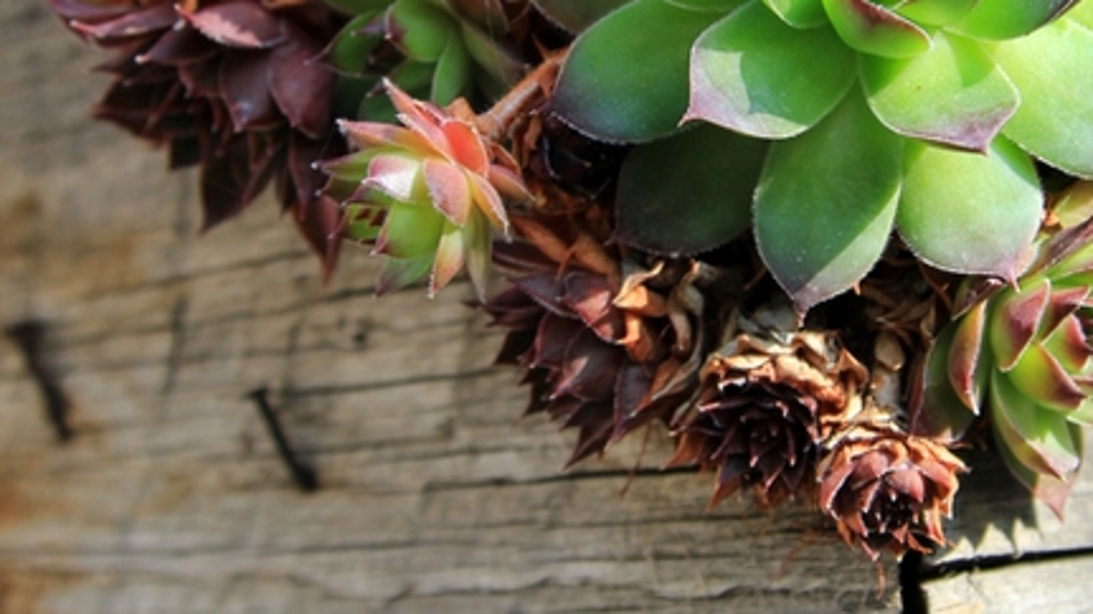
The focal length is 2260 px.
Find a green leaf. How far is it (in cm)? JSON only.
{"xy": [827, 204], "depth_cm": 25.8}
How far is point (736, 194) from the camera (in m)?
0.267
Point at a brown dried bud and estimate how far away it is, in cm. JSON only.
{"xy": [769, 412], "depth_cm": 26.1}
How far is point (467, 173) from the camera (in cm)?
26.3
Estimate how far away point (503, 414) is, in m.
0.324
